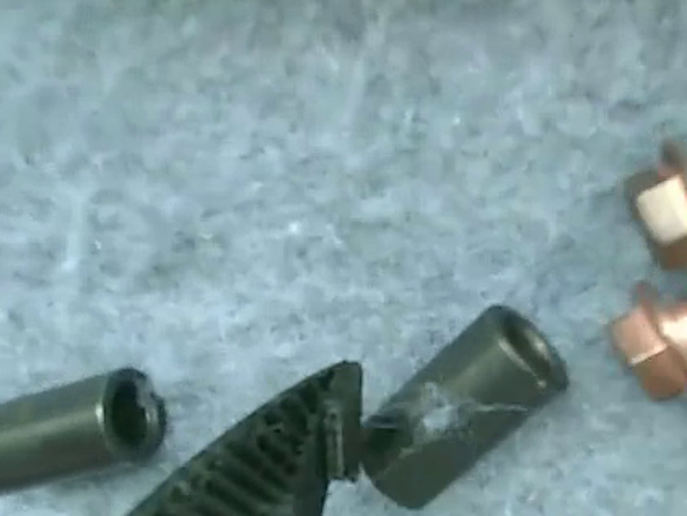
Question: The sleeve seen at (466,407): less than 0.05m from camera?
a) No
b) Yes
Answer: a

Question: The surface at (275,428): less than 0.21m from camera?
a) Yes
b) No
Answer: a

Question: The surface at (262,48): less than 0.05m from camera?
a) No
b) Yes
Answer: a

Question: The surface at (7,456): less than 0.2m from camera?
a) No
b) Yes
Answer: b

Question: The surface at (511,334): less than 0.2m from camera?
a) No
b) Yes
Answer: b

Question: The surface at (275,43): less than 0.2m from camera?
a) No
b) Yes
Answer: b

